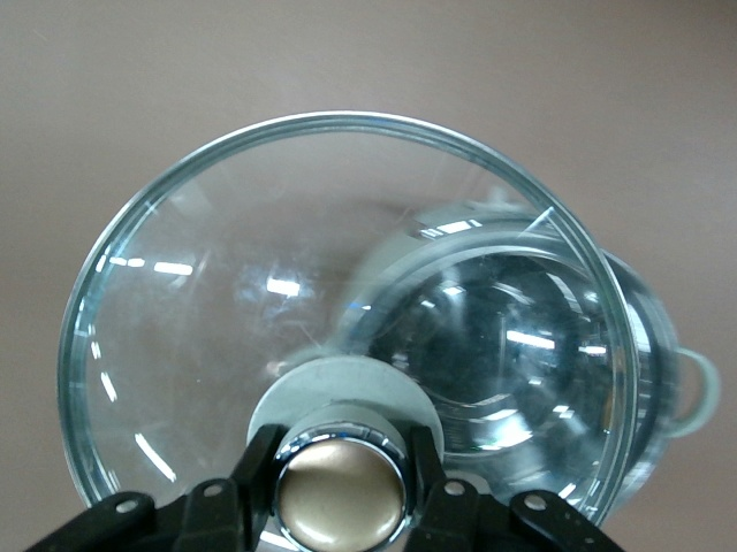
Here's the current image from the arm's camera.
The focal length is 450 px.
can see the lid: YES
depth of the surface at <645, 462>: 21.7 cm
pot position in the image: <508, 344>
